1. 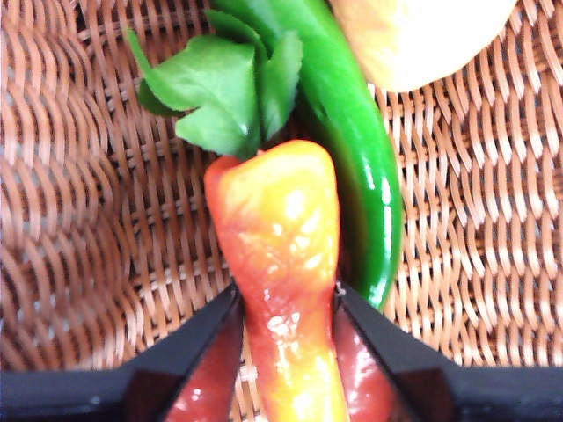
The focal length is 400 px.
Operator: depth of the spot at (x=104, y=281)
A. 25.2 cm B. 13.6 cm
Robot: B.
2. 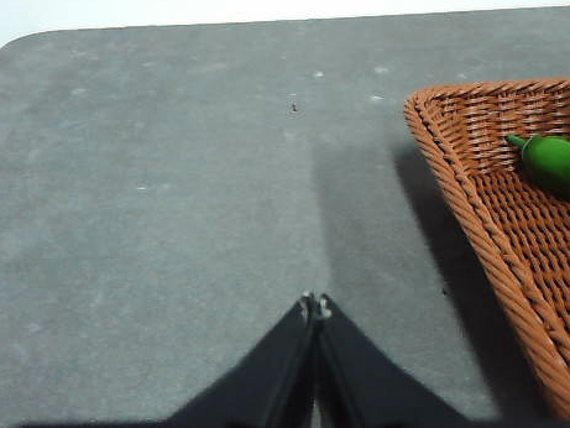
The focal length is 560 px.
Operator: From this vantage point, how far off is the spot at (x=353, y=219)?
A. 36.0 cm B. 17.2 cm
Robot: A.
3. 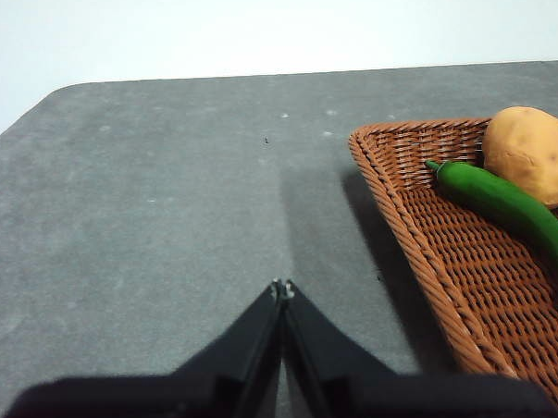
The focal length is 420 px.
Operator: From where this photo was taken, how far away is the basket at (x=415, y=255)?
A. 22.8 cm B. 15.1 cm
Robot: A.
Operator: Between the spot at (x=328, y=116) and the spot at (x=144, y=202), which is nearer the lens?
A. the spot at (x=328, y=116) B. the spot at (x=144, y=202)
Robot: B.
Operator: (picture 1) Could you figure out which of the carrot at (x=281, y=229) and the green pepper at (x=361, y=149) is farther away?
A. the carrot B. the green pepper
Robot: B.
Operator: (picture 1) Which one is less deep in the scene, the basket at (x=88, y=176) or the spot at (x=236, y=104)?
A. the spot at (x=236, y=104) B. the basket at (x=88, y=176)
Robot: A.
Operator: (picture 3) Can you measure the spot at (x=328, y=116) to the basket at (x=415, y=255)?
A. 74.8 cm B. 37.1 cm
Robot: B.
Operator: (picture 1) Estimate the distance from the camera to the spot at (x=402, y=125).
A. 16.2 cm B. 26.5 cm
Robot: A.
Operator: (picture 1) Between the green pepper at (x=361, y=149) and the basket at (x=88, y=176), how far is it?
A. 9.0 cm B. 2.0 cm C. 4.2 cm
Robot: A.
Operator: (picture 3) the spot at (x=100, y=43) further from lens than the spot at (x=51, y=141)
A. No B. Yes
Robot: B.
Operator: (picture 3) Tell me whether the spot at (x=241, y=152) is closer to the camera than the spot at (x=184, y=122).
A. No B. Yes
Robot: B.
